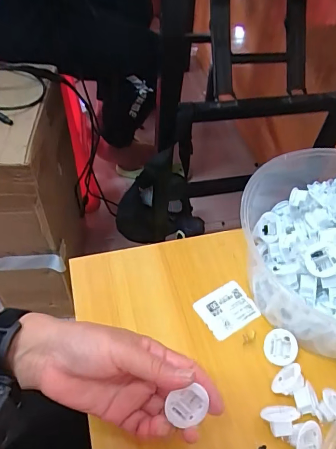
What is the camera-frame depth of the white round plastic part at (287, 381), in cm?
34.6
